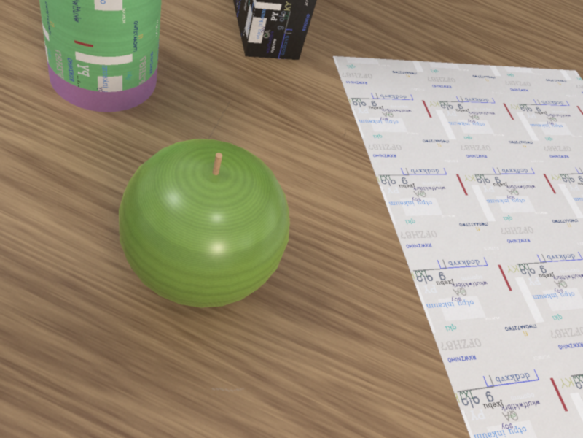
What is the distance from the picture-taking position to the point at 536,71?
451 millimetres

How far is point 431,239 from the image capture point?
32.3 cm

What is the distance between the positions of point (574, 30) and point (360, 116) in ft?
0.862

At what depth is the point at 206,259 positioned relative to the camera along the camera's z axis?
220 millimetres

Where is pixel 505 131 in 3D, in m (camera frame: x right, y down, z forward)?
(0.147, -0.060, 0.397)

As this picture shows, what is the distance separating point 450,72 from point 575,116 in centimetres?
9.9

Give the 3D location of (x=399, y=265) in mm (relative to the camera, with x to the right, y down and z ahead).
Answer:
(58, 25, 308)

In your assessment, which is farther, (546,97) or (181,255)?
(546,97)

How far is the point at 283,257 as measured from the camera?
294 millimetres

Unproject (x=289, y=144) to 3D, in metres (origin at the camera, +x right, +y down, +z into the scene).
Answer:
(-0.001, -0.044, 0.342)

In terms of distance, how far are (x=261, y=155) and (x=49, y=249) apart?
126 mm

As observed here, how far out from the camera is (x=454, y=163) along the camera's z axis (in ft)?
1.198

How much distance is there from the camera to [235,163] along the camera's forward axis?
0.234 m

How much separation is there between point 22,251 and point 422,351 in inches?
7.59

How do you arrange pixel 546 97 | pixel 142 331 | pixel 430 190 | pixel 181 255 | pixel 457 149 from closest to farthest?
pixel 181 255 → pixel 142 331 → pixel 430 190 → pixel 457 149 → pixel 546 97

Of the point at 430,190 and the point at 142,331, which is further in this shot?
the point at 430,190

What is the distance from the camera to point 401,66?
1.358 feet

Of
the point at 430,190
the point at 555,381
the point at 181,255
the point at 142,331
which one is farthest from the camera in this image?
the point at 430,190

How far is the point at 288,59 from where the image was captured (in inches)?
15.31

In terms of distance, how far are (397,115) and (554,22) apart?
0.747ft

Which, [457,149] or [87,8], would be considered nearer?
[87,8]

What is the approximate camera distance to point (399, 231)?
32.1 centimetres

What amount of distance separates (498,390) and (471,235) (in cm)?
9.1
